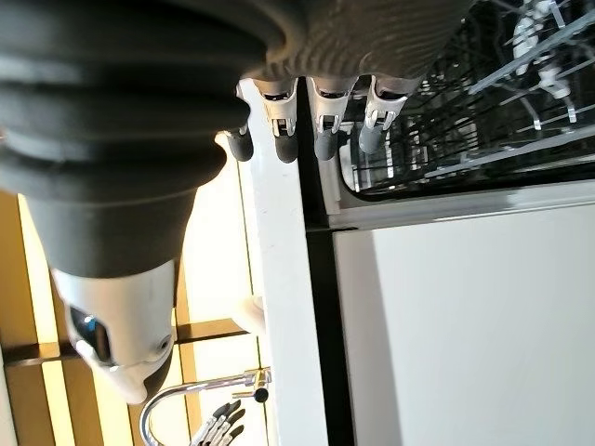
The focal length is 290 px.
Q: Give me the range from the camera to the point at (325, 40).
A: 6.4 cm
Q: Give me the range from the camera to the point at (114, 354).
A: 7.2 cm
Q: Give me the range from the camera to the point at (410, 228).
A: 24.1 cm
